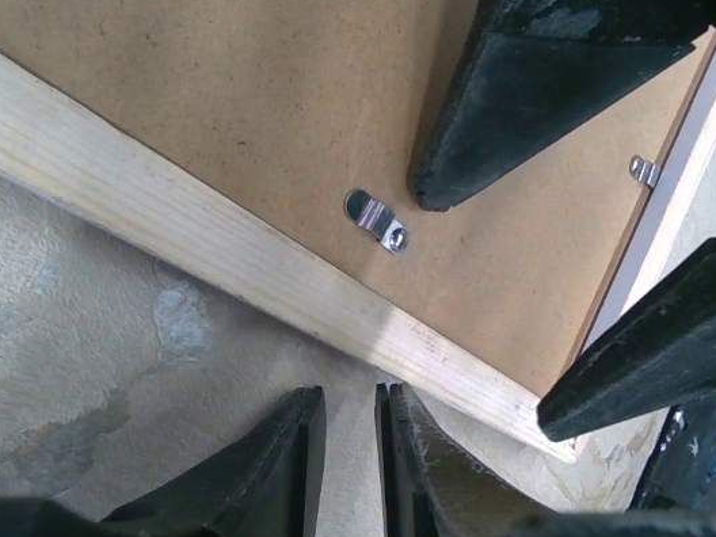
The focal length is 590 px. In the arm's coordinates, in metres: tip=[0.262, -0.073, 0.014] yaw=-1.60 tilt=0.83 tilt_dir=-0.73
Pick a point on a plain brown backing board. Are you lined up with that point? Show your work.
Plain brown backing board: at (267, 71)
Where the gripper would land, going straight down: (332, 386)
Error right in the image ~ -0.021 m
Error up in the image ~ 0.076 m
Image right, in the arm's axes = (cos(yaw), sin(yaw)) = (cos(-1.60), sin(-1.60)) = (-0.029, -1.000)
Image up, in the arm's axes = (-sin(yaw), cos(yaw)) = (1.000, -0.029)
Move = error right * image right + error up * image up = -0.021 * (-0.029, -1.000) + 0.076 * (1.000, -0.029) = (0.077, 0.019) m
Target = tip + move = (0.262, -0.073) + (0.077, 0.019) = (0.339, -0.054) m
Length of the move = sqrt(0.077**2 + 0.019**2) = 0.079 m
Lined up (within 0.02 m)? 0.079 >= 0.02, so no
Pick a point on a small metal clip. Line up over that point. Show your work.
Small metal clip: at (368, 212)
Where the gripper would land, going straight down: (332, 386)
Error right in the image ~ 0.004 m
Error up in the image ~ 0.047 m
Image right, in the arm's axes = (cos(yaw), sin(yaw)) = (cos(-1.60), sin(-1.60)) = (-0.029, -1.000)
Image up, in the arm's axes = (-sin(yaw), cos(yaw)) = (1.000, -0.029)
Move = error right * image right + error up * image up = 0.004 * (-0.029, -1.000) + 0.047 * (1.000, -0.029) = (0.047, -0.005) m
Target = tip + move = (0.262, -0.073) + (0.047, -0.005) = (0.309, -0.078) m
Length of the move = sqrt(0.047**2 + (-0.005)**2) = 0.047 m
Lined up to begin with (within 0.02 m)? 0.047 >= 0.02, so no
